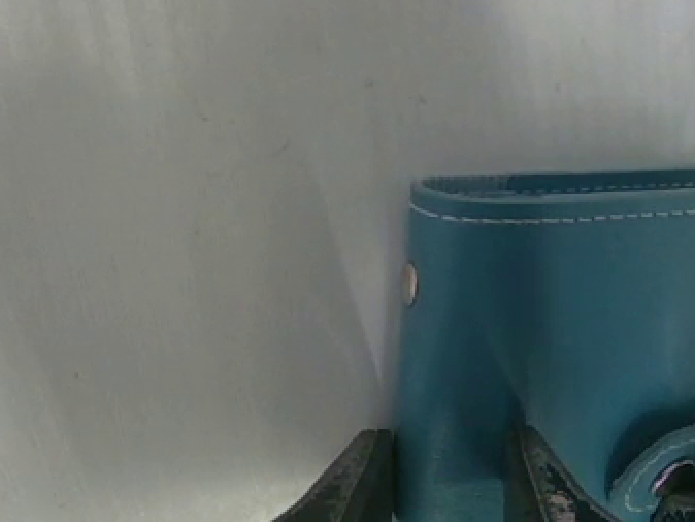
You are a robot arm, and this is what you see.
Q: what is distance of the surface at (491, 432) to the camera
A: 14.0cm
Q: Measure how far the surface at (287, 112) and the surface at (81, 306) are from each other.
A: 3.8cm
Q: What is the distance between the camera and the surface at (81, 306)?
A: 12.2cm
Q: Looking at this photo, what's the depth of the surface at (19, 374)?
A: 12.1cm
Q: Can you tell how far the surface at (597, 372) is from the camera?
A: 14.3cm
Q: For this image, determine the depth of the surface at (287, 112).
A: 12.6cm
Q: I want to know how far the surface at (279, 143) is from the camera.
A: 12.7cm
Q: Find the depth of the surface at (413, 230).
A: 13.3cm
